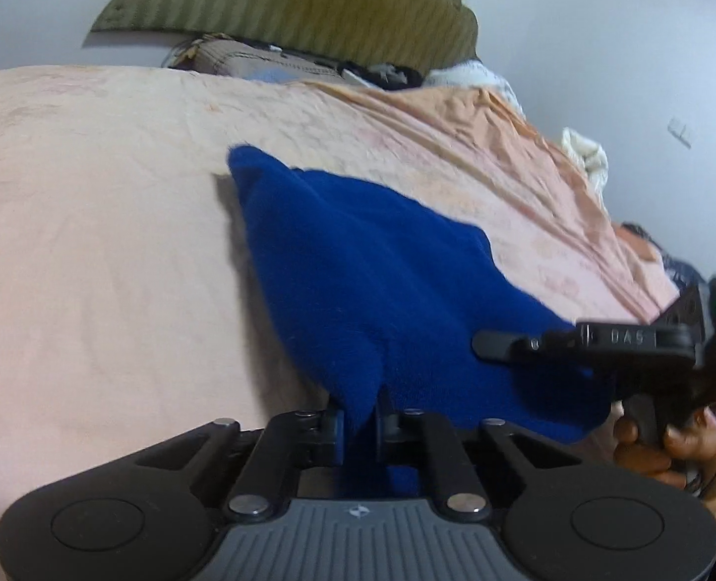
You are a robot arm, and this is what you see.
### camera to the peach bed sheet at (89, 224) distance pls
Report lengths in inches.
About 7in.

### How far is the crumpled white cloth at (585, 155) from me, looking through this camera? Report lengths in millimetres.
About 797mm.

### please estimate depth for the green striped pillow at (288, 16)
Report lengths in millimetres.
About 1113mm.

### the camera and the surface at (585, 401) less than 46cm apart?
Yep.

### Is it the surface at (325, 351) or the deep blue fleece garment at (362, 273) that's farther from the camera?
The deep blue fleece garment at (362, 273).

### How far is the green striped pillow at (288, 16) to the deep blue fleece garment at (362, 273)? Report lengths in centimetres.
About 141cm.

